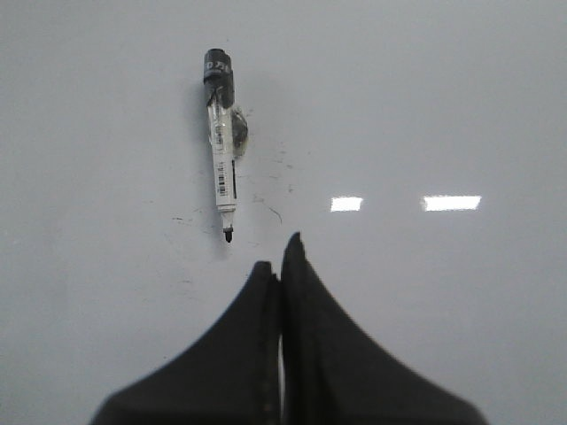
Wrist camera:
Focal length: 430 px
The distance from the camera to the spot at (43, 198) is 33.3 centimetres.
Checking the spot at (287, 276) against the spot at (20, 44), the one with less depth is the spot at (287, 276).
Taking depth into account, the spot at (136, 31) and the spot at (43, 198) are 14.8 centimetres apart.
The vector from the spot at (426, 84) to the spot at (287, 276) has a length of 26.8 centimetres.
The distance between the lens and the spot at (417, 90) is 33.4 centimetres.
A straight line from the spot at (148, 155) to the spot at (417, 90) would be 21.2 centimetres long.
